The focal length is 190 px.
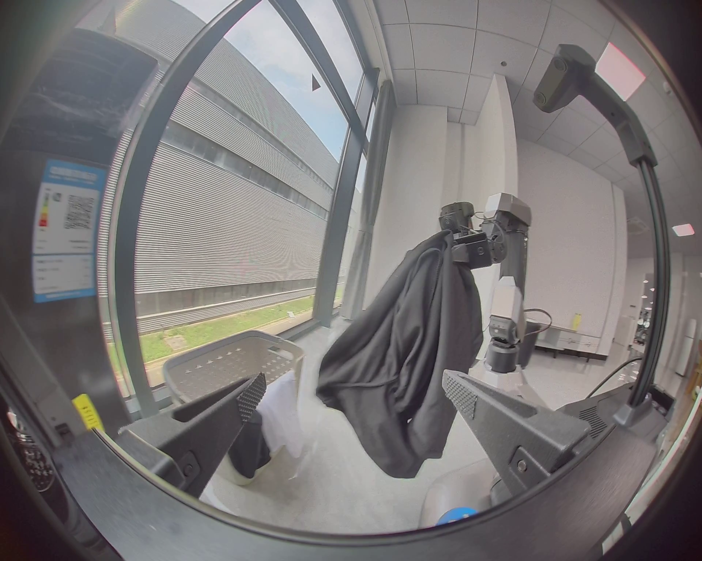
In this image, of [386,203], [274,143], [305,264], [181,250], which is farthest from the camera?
[386,203]

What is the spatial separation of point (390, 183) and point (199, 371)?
2.255m

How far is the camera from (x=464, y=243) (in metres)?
0.254

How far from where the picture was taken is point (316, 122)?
110.2 cm

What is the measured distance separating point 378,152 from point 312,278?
1418 millimetres

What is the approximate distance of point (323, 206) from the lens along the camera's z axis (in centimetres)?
147.7

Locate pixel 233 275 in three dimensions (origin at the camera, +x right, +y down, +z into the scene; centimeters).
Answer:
(-58.4, -2.4, 87.8)

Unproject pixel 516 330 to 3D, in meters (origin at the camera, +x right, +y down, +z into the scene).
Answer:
(0.401, 0.121, 0.358)

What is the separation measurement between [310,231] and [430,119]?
2.152 meters

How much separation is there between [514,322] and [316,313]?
59.30 inches

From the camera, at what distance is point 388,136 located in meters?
1.788

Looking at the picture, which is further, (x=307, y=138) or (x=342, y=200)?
(x=342, y=200)

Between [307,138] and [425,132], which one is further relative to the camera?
[425,132]

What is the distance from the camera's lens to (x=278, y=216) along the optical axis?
1.072 meters

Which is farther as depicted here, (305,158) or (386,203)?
(386,203)

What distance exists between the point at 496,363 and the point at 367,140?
7.033ft

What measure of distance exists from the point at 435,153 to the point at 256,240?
2.165m

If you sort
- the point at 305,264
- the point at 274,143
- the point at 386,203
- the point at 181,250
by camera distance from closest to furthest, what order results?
the point at 181,250 < the point at 274,143 < the point at 305,264 < the point at 386,203

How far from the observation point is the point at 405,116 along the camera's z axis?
1897mm

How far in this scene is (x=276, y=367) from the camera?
61.5 cm

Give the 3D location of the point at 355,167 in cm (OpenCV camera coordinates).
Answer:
(5.4, -102.1, 156.9)

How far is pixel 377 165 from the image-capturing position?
172.9cm

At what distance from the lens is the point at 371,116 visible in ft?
5.390
